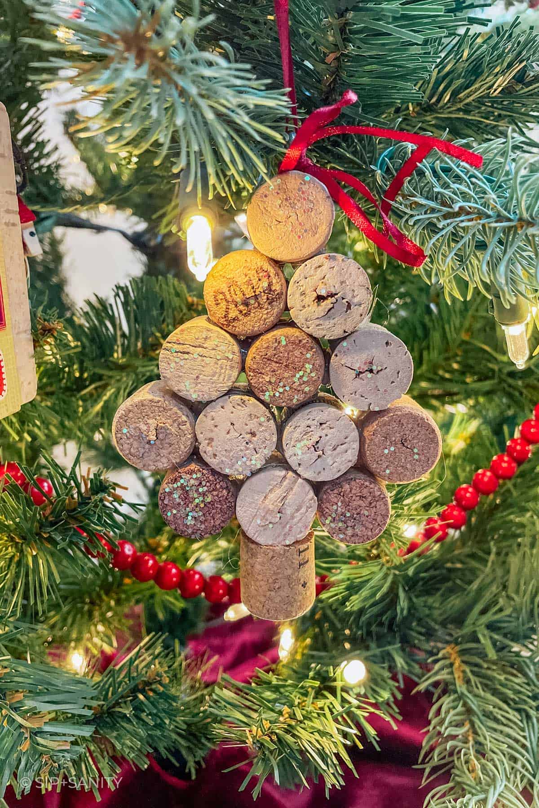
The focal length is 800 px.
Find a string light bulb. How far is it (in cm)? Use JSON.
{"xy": [513, 327], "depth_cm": 24.0}
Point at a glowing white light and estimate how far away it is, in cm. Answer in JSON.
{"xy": [200, 246], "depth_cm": 24.3}
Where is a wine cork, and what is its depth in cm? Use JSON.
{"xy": [153, 428], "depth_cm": 24.0}
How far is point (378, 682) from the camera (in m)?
0.29
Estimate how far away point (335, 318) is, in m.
0.23
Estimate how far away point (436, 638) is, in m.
0.31
